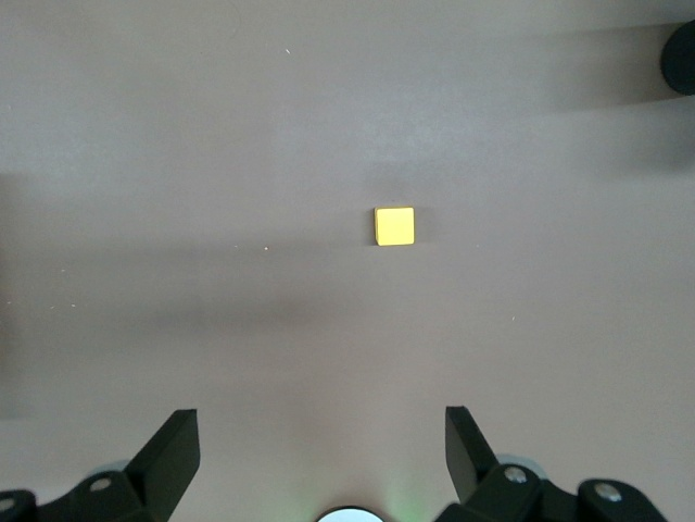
Operator: Find a yellow block. Give the pixel, then the depth in meters.
Robot: (x=395, y=226), 0.571 m
Operator: What's the depth of the spot at (x=604, y=86) in this frame in meters?
Robot: 0.580
